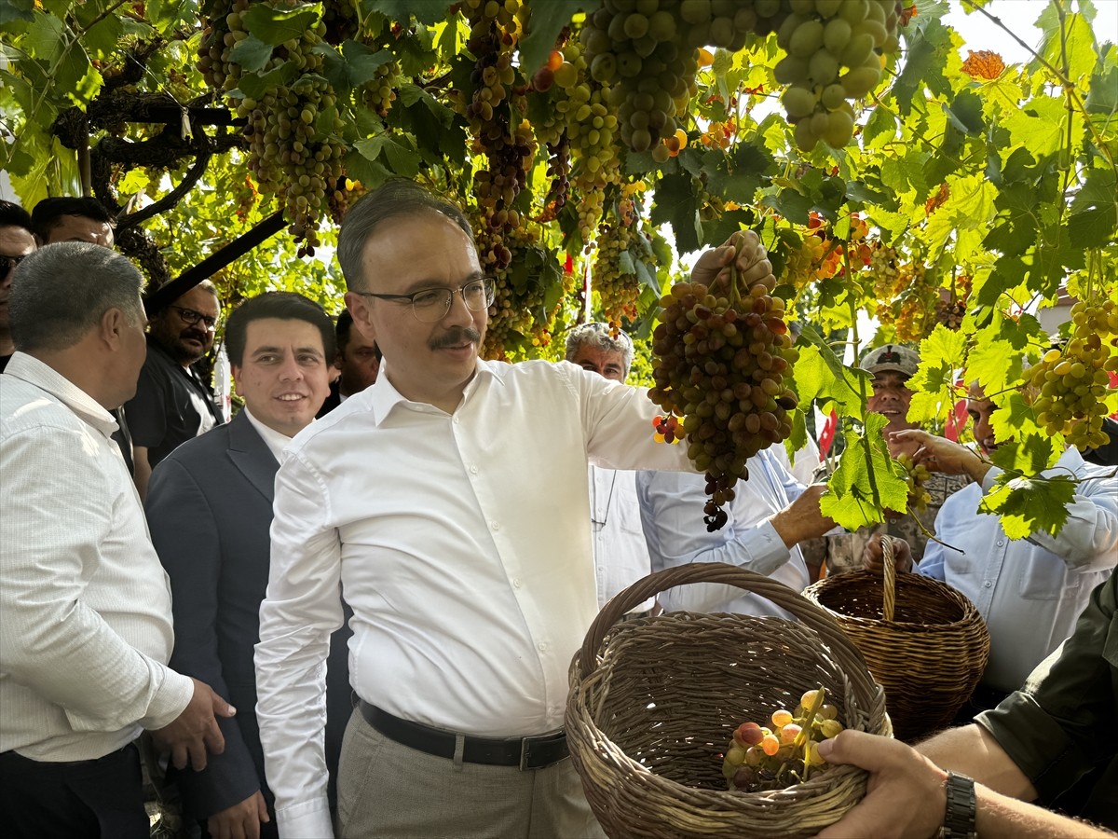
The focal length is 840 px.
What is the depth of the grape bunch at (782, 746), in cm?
153.6
